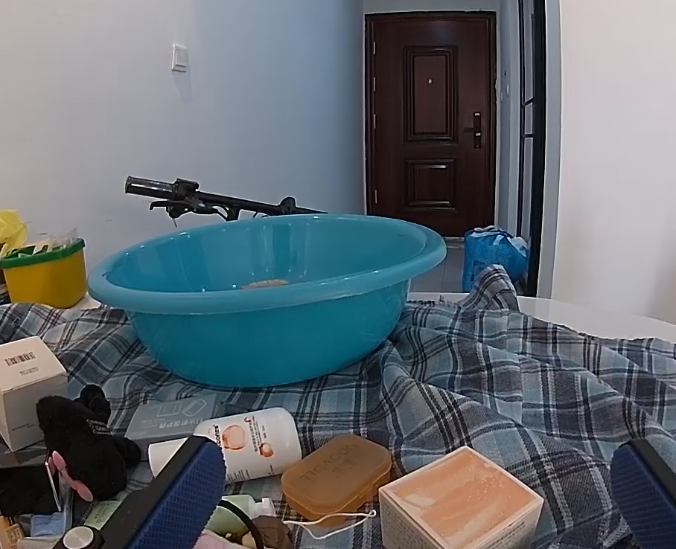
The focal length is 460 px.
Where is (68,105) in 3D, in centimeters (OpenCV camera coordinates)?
(-69.5, -42.9, 95.6)

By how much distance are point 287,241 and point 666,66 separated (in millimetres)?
1483

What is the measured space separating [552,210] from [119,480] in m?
1.615

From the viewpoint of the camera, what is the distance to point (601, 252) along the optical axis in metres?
1.426

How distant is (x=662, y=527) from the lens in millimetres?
62

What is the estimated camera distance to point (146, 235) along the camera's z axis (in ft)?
4.358

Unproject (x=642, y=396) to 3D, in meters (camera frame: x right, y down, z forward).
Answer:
(0.227, 0.090, 0.281)

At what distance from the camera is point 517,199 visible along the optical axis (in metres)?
3.087

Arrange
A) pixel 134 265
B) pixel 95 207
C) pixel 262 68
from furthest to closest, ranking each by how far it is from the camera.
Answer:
pixel 262 68
pixel 95 207
pixel 134 265

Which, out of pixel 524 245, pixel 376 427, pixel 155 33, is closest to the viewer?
pixel 376 427

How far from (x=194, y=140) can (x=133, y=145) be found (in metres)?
0.344

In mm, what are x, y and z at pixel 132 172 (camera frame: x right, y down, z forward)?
(-619, -304, 1246)

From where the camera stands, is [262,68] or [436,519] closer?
[436,519]

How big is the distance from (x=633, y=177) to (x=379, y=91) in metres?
3.109

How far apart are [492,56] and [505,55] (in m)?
0.406

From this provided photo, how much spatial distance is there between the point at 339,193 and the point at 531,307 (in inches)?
120.49

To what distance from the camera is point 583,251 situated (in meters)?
1.447

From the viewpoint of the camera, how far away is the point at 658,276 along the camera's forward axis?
1380mm

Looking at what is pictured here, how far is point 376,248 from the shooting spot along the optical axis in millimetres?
526

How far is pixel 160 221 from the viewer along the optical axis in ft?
4.587

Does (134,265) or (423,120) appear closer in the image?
(134,265)

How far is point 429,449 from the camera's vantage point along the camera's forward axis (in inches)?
9.74

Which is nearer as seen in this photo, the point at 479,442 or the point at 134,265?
the point at 479,442
